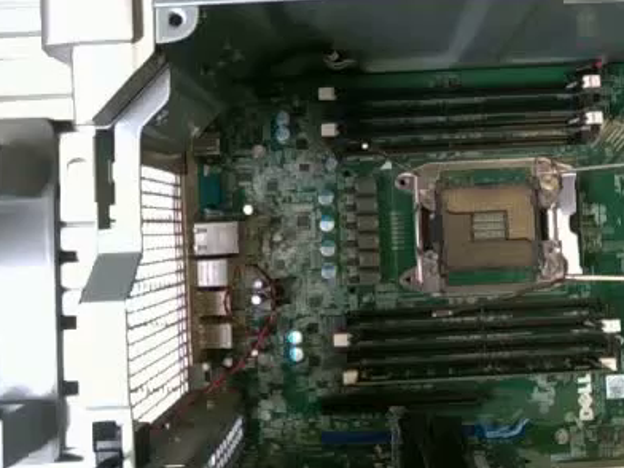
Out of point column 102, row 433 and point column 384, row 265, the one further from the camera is point column 384, row 265.
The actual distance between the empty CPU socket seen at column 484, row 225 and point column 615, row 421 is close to 14 cm.
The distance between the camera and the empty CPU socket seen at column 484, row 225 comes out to 35 cm.
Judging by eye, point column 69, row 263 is 40 cm from the camera.
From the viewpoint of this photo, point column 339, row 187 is 36 cm away.
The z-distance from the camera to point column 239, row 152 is 37 cm.
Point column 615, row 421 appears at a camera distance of 35 cm.
